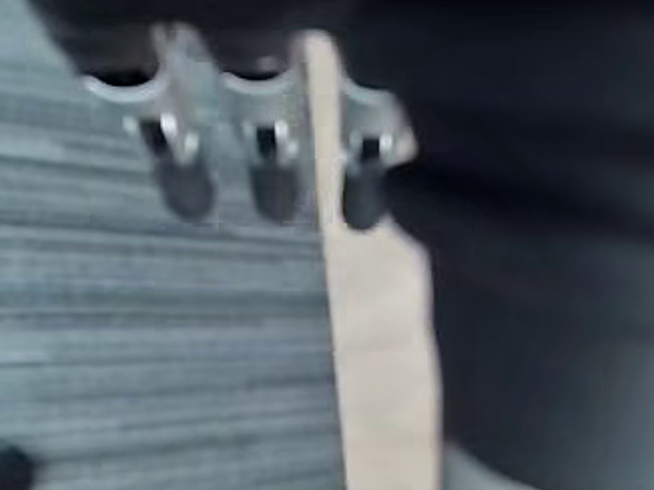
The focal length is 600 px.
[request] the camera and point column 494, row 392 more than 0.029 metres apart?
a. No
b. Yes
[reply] b
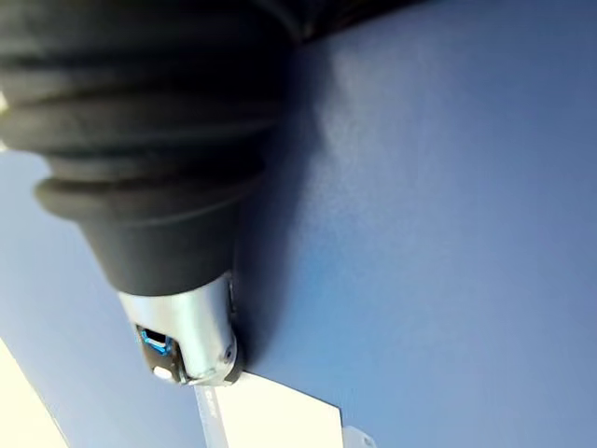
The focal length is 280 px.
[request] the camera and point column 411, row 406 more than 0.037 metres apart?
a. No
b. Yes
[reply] b
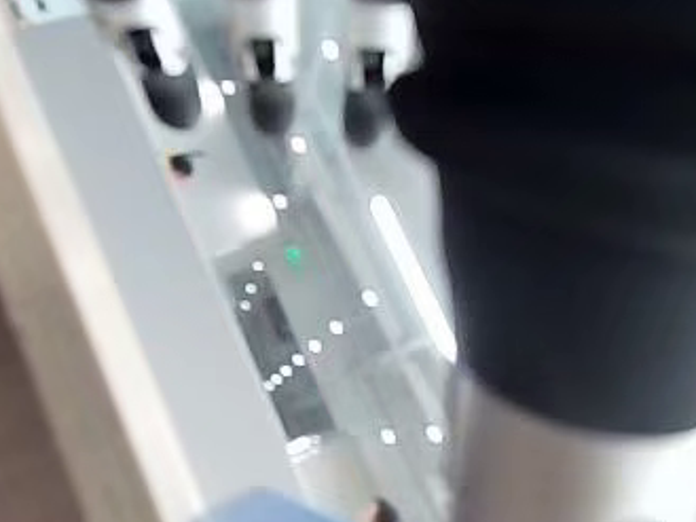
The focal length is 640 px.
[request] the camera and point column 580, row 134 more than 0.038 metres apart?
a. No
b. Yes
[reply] b
